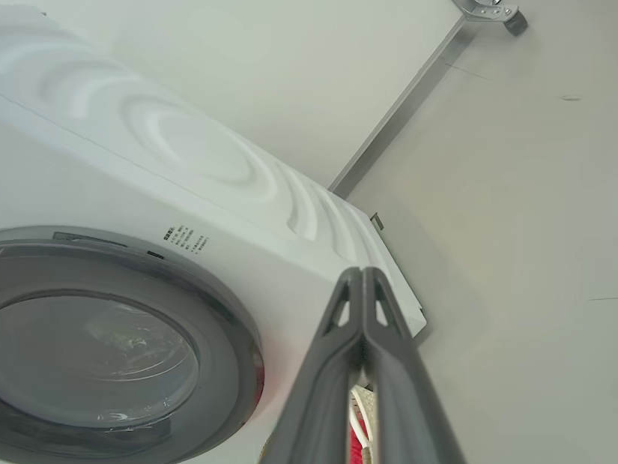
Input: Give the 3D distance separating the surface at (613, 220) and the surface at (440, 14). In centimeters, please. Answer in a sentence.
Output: The actual distance between the surface at (613, 220) and the surface at (440, 14) is close to 75.2 centimeters.
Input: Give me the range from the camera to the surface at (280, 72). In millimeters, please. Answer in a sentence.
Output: The distance from the camera to the surface at (280, 72) is 1019 millimeters.
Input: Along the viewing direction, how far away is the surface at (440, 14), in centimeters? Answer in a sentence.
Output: The range from the camera to the surface at (440, 14) is 97.9 centimeters.
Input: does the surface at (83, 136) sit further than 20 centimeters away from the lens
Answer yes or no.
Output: Yes
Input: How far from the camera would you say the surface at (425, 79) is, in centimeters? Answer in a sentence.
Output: The distance from the camera to the surface at (425, 79) is 115.1 centimeters.
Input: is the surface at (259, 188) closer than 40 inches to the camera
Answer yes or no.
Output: Yes
